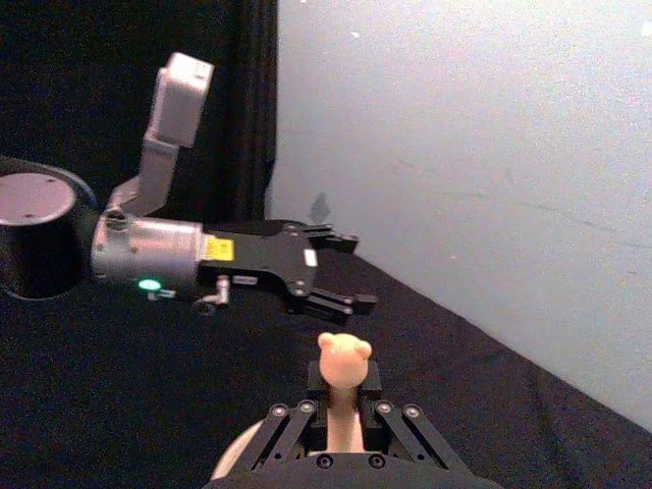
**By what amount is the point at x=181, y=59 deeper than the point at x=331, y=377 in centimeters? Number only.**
9.0

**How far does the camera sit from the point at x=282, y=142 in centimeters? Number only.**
91.8

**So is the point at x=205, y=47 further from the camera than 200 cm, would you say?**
nope

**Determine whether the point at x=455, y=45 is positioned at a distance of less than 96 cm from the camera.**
yep

